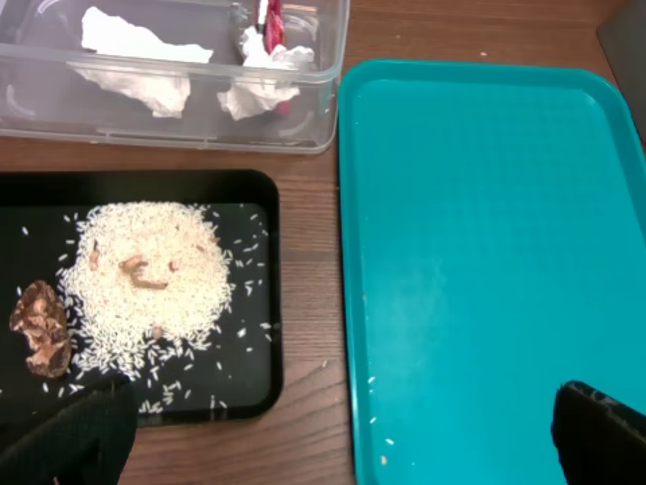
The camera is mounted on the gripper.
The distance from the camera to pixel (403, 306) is 0.358 m.
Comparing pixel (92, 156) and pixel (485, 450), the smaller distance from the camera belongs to pixel (485, 450).
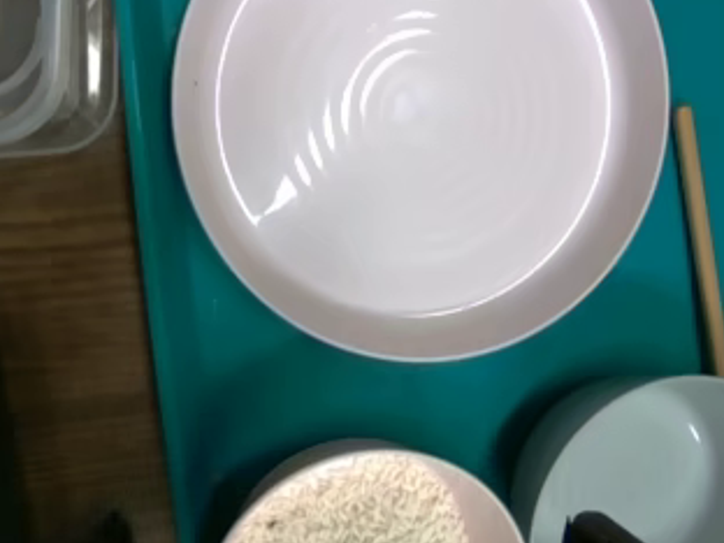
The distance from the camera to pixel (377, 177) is 0.289 m.
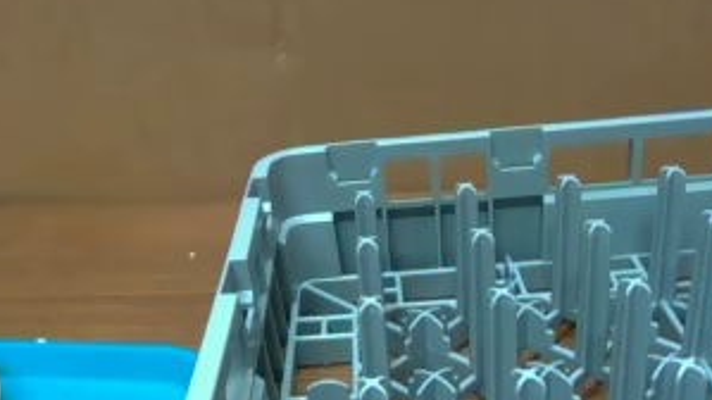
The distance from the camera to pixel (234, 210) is 0.634 m.
